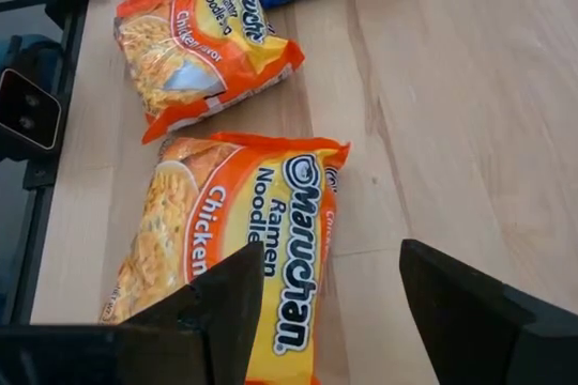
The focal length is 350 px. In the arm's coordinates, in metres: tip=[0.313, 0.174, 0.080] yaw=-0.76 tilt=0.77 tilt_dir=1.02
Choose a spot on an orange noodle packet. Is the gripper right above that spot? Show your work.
Orange noodle packet: at (243, 188)
Going straight down, the gripper lands at: (348, 286)
Error right in the picture: about -0.047 m
Error up in the picture: about 0.044 m
Picture right, in the arm's axes = (cos(yaw), sin(yaw)) = (cos(-0.76), sin(-0.76)) = (0.725, -0.689)
Picture up, in the arm's axes = (-sin(yaw), cos(yaw)) = (0.689, 0.725)
Move = error right * picture right + error up * picture up = -0.047 * (0.725, -0.689) + 0.044 * (0.689, 0.725) = (-0.004, 0.064) m
New position = tip + move = (0.313, 0.174) + (-0.004, 0.064) = (0.309, 0.238) m
Distance to move = sqrt((-0.004)^2 + 0.064^2) = 0.064 m
Lined up (within 0.02 m)? 0.064 >= 0.02, so no
